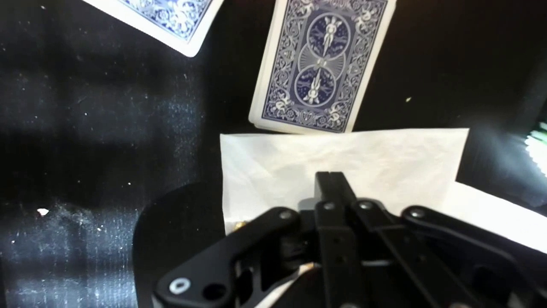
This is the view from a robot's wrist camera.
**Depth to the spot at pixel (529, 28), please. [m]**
It's about 0.19m away.

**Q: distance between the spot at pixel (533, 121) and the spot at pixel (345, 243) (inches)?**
About 8in, straight-line.

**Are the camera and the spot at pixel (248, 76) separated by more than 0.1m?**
Yes.

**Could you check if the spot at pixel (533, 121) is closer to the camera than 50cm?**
Yes.

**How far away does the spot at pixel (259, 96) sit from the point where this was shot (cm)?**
19cm from the camera.

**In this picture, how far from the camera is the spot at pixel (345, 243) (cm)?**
That's 10cm.

